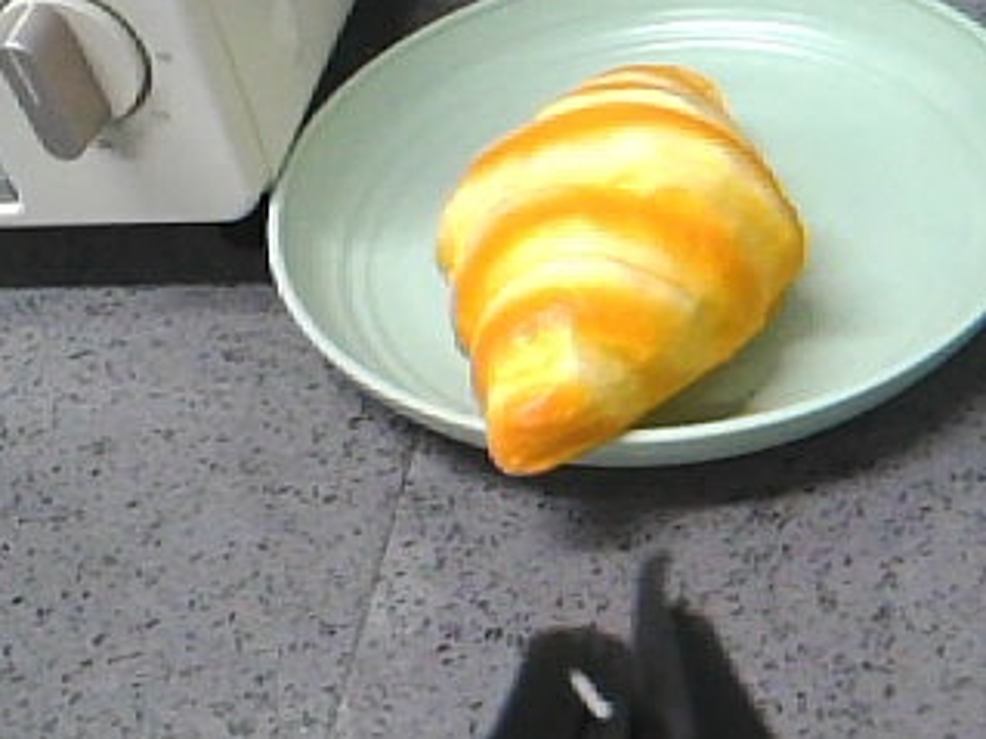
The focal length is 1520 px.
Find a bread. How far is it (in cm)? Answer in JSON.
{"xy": [622, 239], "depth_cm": 31.3}
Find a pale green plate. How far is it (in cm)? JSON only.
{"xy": [897, 122], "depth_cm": 41.0}
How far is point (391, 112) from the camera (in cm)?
42.7
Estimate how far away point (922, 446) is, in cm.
33.8
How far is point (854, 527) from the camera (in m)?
0.324
